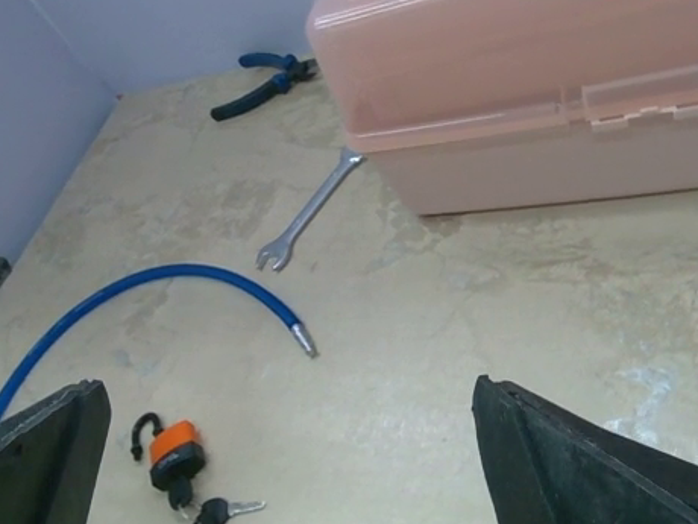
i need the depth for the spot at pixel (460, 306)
about 51.8 cm
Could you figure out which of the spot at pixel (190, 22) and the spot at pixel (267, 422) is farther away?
the spot at pixel (190, 22)
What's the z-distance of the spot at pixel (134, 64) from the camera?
about 95.3 cm
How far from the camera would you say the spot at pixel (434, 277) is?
about 54.4 cm
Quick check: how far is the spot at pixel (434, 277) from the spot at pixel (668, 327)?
about 17.4 cm
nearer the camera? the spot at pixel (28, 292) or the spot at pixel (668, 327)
the spot at pixel (668, 327)
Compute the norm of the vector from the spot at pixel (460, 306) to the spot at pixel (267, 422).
about 17.8 cm
